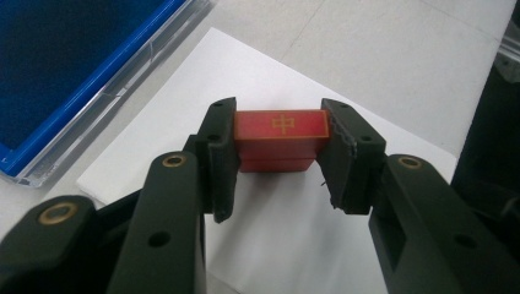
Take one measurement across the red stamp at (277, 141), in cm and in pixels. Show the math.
True size ≈ 2.8 cm
Opposite edges: (236, 142), (326, 140)
Size in pixels = √((326 − 236)² + (142 − 140)²) = 90 px
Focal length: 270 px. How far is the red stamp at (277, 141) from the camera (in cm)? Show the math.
Distance = focal length × true size / size in pixels = 270 × 2.8 / 90 = 8.4 cm
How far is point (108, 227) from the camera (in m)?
0.065
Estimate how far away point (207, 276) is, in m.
0.110
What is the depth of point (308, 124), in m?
0.081
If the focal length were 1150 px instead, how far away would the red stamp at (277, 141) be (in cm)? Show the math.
Distance = focal length × true size / size in pixels = 1150 × 2.8 / 90 = 35.8 cm
